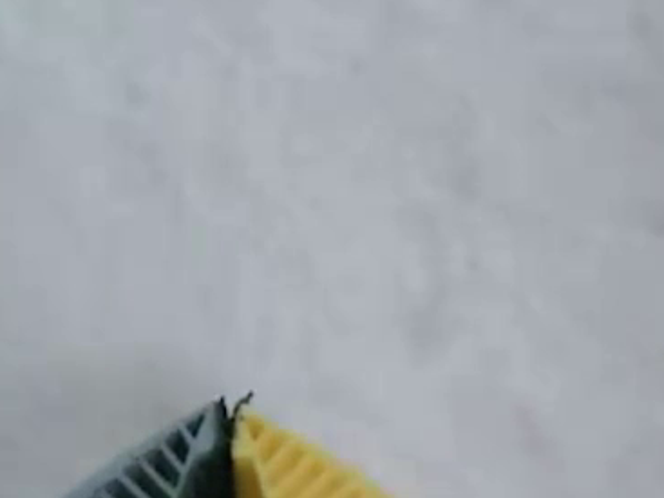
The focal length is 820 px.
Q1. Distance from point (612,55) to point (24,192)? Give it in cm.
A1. 13.4

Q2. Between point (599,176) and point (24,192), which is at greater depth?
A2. point (24,192)

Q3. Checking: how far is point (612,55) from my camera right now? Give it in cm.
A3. 17.1

